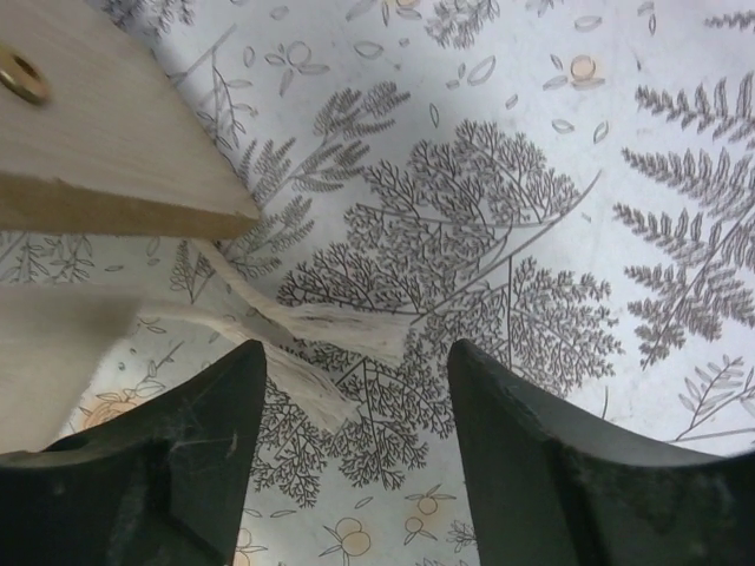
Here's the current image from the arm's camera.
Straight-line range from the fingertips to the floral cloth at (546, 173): 8.7 centimetres.
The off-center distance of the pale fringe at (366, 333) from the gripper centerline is 0.3 centimetres right.
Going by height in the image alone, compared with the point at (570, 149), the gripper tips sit lower.
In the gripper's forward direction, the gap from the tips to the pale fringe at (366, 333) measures 2.1 centimetres.
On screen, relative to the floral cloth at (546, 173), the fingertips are lower.
